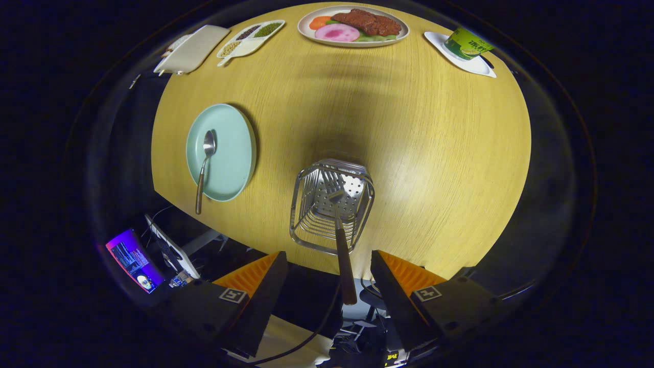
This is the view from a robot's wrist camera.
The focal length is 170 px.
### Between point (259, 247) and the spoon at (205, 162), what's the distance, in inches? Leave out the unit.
9.6

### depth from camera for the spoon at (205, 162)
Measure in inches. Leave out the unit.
10.7

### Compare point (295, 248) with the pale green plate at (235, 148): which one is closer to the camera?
pale green plate at (235, 148)

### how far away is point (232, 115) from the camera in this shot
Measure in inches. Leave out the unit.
9.2

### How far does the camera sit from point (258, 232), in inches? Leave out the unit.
12.6

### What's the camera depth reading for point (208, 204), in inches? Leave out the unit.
13.1

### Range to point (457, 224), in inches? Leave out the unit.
9.0

